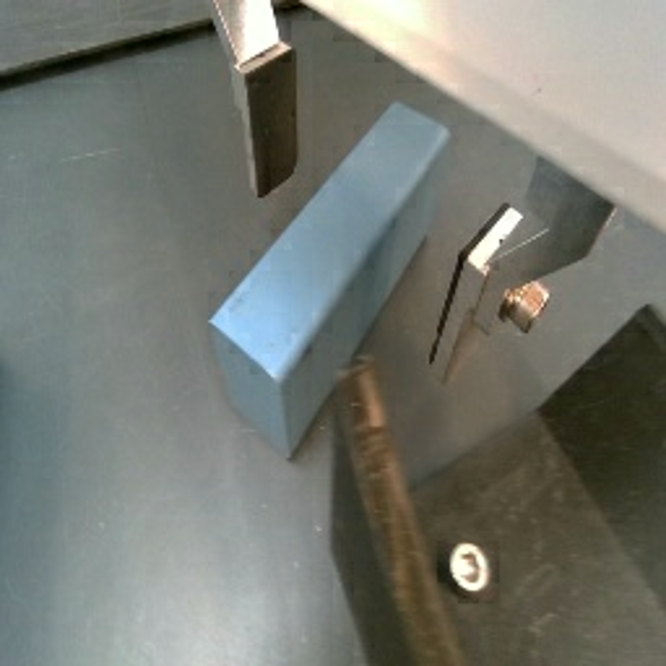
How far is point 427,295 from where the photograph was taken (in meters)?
0.166

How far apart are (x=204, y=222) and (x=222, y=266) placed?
0.023 meters

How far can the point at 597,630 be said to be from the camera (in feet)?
0.349

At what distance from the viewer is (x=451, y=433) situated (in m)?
0.139

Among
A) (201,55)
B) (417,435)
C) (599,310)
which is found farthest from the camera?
(201,55)

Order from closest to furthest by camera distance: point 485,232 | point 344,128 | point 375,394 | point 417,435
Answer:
point 375,394 → point 485,232 → point 417,435 → point 344,128

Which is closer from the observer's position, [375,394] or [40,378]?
[375,394]

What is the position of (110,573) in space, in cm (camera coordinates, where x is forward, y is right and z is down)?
(11.9, -6.3, 5.3)

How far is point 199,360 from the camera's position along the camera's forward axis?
15.2cm

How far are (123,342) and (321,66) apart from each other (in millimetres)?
170

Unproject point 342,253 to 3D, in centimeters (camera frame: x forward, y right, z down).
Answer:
(12.2, 0.5, -1.8)

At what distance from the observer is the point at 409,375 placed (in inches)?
5.88

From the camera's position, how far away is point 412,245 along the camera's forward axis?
0.546 feet

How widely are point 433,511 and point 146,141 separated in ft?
0.635

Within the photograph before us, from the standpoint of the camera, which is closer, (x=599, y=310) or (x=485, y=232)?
(x=485, y=232)

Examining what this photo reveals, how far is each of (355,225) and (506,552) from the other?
8.5 cm

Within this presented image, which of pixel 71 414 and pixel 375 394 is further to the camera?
pixel 71 414

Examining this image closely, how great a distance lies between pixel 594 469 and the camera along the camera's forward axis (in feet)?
0.401

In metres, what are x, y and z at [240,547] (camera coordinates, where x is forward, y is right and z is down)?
(0.123, -0.026, 0.048)

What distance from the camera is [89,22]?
0.780ft

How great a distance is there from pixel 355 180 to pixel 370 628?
10.0cm

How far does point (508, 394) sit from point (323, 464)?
0.069 meters

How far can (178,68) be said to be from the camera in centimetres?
24.4
